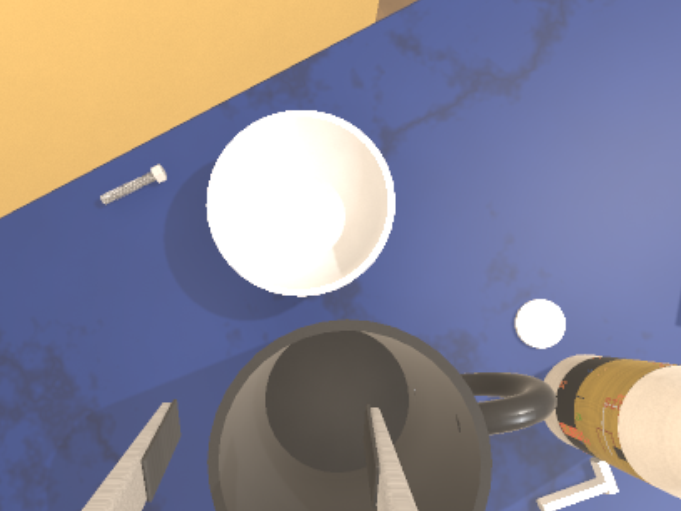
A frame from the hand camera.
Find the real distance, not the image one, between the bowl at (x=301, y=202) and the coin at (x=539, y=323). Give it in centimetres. Roughly 13.1 centimetres.
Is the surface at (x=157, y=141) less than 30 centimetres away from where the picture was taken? Yep.
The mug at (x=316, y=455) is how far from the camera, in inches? Roughly 8.2 inches.
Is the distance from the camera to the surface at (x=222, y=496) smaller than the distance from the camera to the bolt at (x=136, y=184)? Yep.
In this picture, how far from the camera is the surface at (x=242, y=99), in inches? Roughly 9.4 inches.
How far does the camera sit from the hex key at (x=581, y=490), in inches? Roughly 8.3 inches.
